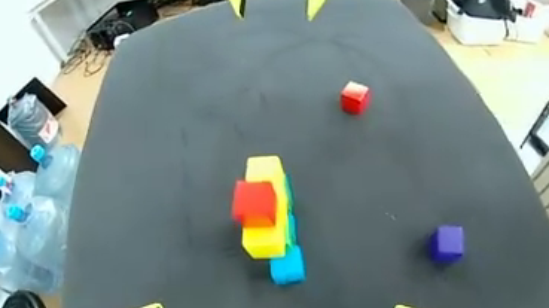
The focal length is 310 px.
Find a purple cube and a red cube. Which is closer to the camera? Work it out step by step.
Purple cube: at (448, 237), depth ≈ 28.9 cm
Red cube: at (253, 197), depth ≈ 25.1 cm
Compare the depths: 25.1 < 28.9
Closer to the camera: red cube
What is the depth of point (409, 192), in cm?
35.4
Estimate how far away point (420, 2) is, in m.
1.521
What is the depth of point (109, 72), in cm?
61.5
